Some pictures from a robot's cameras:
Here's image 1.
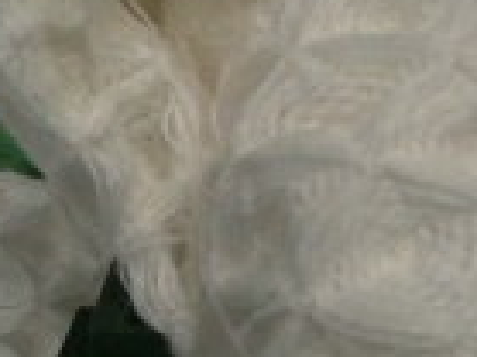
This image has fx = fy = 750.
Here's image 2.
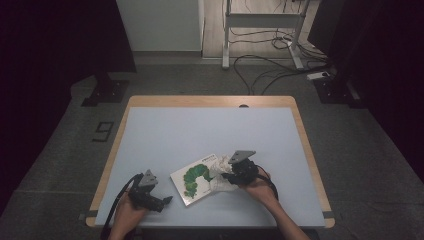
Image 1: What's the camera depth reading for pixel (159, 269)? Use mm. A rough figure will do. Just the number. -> 77
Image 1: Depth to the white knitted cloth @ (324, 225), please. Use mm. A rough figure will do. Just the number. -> 64
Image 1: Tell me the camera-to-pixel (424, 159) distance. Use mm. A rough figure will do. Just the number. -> 66
